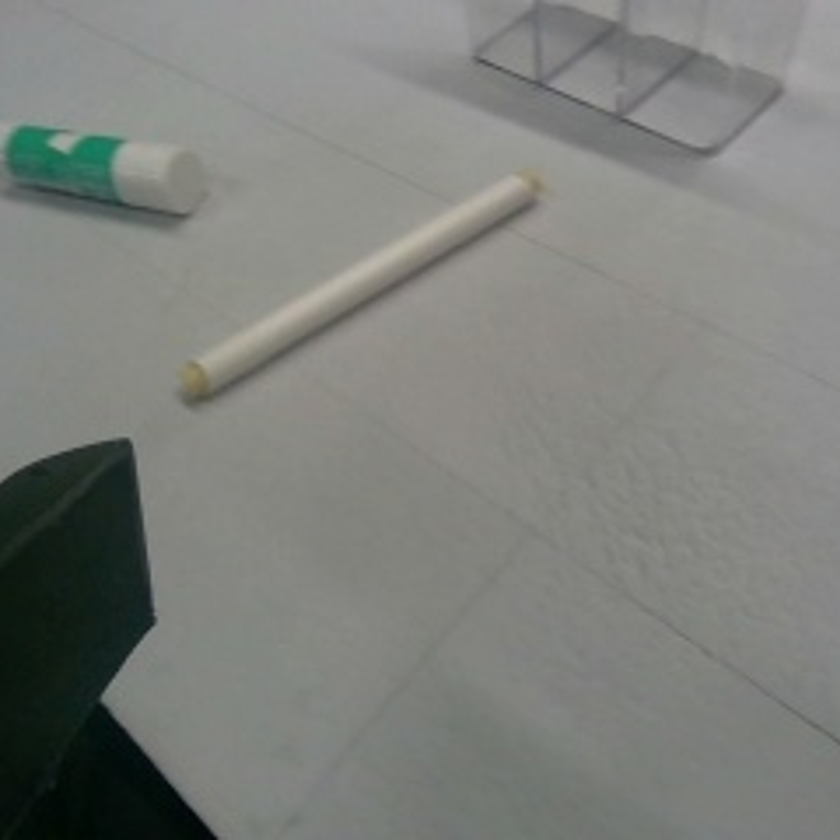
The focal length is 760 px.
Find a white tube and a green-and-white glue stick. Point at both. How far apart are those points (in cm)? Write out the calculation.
White tube: pixel (411, 253), depth ≈ 26.9 cm
Green-and-white glue stick: pixel (120, 169), depth ≈ 29.4 cm
Difference in the image plane ≈ 12.0 cm
Depth difference = 29.4 - 26.9 = 2.5 cm
Total distance = sqrt(difference in the image plane^2 + depth difference^2) = sqrt(12.0^2 + 2.5^2) = 12.3 cm
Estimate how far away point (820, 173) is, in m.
0.279
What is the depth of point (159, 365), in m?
0.265
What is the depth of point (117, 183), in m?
0.296
